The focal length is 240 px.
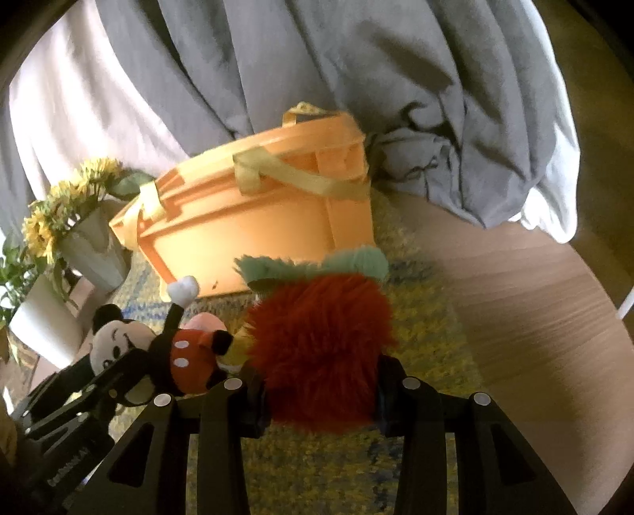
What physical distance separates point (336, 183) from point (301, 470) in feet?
0.71

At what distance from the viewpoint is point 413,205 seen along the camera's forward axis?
354 millimetres

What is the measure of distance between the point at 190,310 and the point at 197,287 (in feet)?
0.44

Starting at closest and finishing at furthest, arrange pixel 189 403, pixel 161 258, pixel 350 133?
1. pixel 189 403
2. pixel 350 133
3. pixel 161 258

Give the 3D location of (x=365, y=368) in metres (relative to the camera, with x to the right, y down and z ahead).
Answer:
(0.016, 0.034, 0.082)

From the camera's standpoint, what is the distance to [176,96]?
0.889 feet

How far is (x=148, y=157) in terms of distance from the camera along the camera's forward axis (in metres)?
0.37

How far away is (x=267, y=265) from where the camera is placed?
96 mm

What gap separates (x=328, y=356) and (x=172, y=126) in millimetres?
470

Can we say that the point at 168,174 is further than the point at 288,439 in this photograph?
Yes

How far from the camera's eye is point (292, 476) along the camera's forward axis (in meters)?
0.13

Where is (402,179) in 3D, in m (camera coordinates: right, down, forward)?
(0.136, -0.155, 0.370)

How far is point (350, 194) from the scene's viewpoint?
0.20 m

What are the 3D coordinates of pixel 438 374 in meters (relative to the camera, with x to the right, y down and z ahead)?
(0.091, 0.080, 0.162)

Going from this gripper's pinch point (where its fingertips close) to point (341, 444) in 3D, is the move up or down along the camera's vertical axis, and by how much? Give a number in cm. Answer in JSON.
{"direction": "down", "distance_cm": 8.5}

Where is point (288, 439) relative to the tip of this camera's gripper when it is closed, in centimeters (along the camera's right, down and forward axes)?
(-2.5, 8.7, 2.1)

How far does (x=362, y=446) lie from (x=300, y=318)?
0.12 metres

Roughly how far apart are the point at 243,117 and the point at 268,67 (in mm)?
105

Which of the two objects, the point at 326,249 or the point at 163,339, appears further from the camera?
the point at 326,249

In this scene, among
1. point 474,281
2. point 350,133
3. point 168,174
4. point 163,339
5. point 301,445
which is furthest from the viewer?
point 168,174

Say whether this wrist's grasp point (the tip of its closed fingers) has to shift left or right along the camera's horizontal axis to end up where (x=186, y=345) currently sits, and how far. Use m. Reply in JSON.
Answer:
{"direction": "left", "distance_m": 0.078}

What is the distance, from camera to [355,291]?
0.09 m

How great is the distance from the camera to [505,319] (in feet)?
0.60

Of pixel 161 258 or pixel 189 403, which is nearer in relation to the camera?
pixel 189 403

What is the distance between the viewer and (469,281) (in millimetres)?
226

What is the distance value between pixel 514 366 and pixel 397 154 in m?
0.34

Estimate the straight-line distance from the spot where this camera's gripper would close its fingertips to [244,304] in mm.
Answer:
150
